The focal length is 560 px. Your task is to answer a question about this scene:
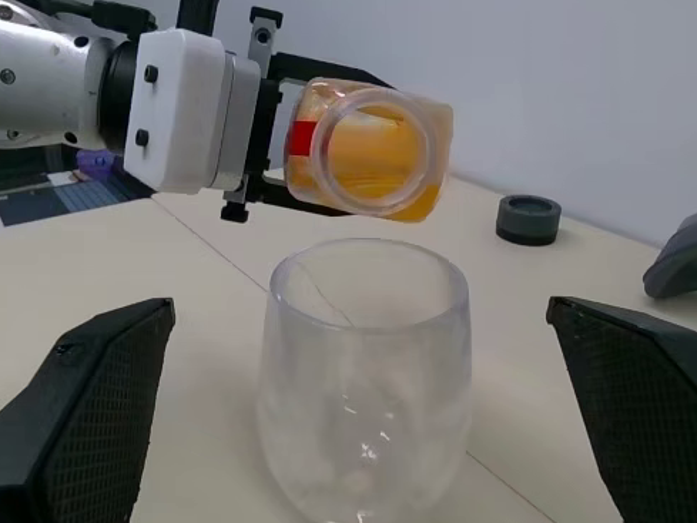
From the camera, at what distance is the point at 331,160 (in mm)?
186

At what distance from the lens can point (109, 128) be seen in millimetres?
227

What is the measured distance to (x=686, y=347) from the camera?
0.244ft

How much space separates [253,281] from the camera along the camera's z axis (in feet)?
1.705

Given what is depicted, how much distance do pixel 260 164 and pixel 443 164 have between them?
0.071 meters

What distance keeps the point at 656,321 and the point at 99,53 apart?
224mm

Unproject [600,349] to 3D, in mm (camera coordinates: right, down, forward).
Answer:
(38, 13, 86)

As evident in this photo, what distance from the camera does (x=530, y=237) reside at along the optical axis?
2.084 feet

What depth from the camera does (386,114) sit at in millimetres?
188

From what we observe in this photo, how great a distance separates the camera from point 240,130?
20.7 cm

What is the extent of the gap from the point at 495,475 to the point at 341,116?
0.234 meters

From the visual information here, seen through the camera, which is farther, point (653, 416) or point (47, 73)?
point (47, 73)

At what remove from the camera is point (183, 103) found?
7.36 inches

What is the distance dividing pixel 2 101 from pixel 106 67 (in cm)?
4.6

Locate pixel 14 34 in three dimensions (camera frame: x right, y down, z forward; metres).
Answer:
(-0.136, -0.093, 0.216)

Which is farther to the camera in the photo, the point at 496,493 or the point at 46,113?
the point at 496,493

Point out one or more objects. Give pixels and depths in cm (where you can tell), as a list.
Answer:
- glass (365, 374)
- bottle (368, 153): 18.9 cm

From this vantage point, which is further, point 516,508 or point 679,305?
point 679,305
